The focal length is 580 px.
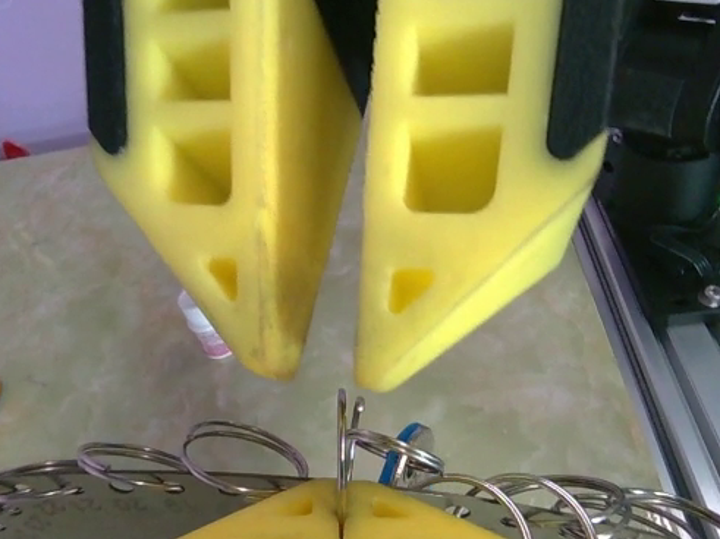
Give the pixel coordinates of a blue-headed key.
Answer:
(409, 435)

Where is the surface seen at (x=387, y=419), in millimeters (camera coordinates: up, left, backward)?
(-89, -16, -339)

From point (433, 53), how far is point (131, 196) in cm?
4.3

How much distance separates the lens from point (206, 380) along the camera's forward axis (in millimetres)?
386

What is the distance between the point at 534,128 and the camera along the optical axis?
0.064 metres

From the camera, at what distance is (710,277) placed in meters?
0.362

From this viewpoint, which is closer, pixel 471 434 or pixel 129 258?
pixel 471 434

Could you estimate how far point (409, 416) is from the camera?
0.338m

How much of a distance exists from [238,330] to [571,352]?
31.4 cm

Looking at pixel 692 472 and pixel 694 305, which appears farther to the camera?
pixel 694 305

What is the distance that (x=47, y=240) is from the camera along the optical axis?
554 mm

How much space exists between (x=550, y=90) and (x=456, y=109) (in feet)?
0.033

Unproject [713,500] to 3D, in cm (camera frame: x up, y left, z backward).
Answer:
(-11.1, -16.9, -27.6)

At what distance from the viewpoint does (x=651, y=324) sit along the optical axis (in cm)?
35.8

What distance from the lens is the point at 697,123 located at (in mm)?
313

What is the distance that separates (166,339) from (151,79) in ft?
1.236

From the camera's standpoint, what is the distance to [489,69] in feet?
0.229

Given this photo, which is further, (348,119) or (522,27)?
(348,119)
